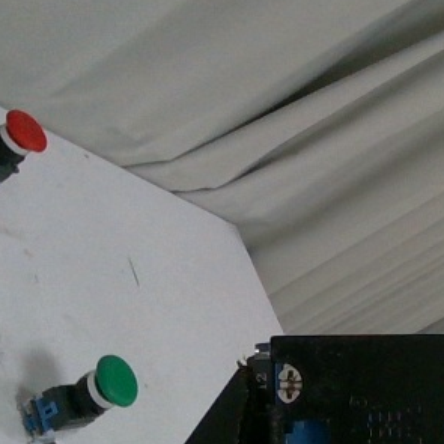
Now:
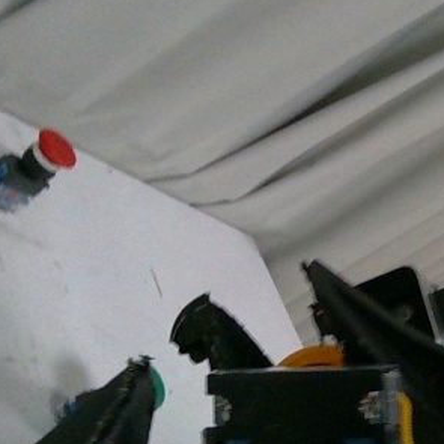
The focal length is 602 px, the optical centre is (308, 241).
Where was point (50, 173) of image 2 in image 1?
[19, 157]
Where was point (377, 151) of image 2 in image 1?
[363, 139]
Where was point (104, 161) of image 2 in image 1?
[80, 146]
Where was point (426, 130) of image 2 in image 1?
[415, 118]
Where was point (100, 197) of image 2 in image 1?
[75, 183]
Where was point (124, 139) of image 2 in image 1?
[101, 122]
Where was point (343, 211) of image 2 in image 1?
[329, 200]
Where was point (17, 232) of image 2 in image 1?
out of view
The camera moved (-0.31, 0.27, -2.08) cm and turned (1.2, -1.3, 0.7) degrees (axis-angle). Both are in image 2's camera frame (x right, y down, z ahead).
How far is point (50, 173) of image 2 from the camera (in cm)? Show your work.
Match in image 1: (19, 157)
Lens distortion: small
With the camera's turn undone = (19, 157) rotated by (-1.2, 1.3, -0.7) degrees = (35, 174)
Shift in x = 35 - 50 = -15 px
Pixels from centre = 35 - 308 = -273 px
Depth = (focal length · move right - pixels from centre · move ahead) / shift = (602 · (-0.31) - (-273) · (-2.08)) / (-15) = (-186.62 - 567.84) / (-15) = -754.46 / (-15) = 50.3 cm
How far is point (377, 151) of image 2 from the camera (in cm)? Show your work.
Match in image 1: (363, 139)
Lens distortion: small
With the camera's turn undone = (363, 139) rotated by (-1.2, 1.3, -0.7) degrees = (375, 151)
Shift in x = 375 - 377 = -2 px, too small to triangulate
Depth by eye ≈ 88.4 cm
